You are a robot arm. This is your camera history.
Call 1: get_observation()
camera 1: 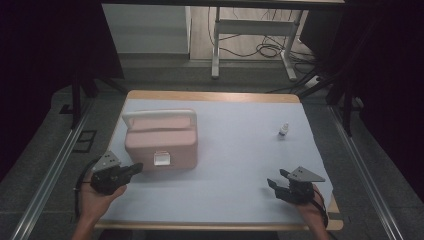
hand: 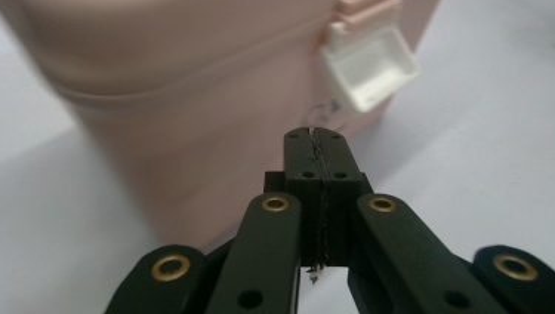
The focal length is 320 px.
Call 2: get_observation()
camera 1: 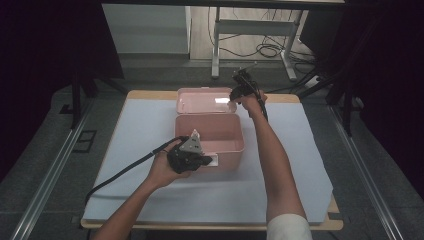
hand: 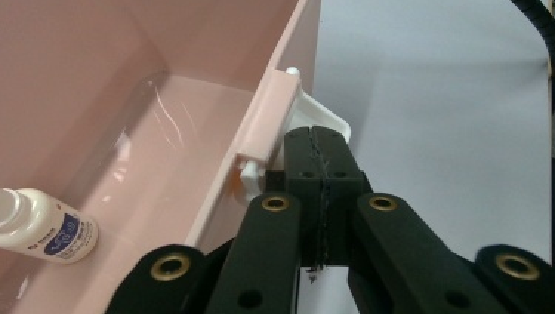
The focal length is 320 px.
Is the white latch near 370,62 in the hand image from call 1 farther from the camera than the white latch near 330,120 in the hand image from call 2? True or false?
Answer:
true
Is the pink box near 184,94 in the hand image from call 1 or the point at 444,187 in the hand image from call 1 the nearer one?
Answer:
pink box near 184,94 in the hand image from call 1
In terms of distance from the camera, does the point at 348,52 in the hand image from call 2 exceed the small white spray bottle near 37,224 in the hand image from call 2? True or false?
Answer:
true
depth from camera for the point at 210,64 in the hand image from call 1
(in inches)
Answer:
4.2
